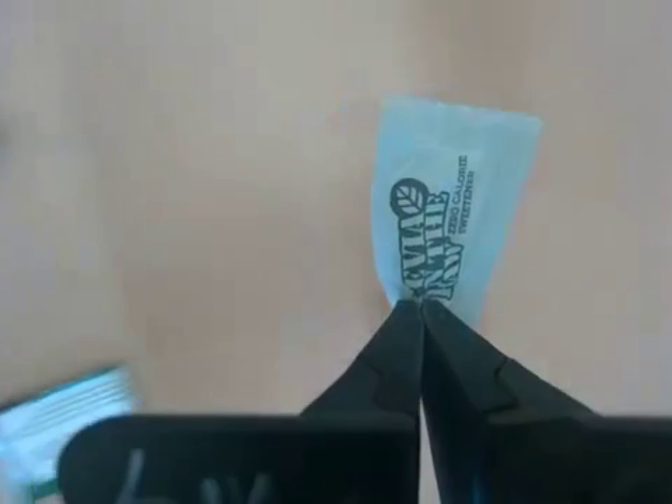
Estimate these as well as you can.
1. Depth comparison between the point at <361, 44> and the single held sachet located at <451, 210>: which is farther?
point at <361, 44>
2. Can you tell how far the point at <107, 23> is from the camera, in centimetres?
17.7
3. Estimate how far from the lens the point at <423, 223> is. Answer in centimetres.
12.1
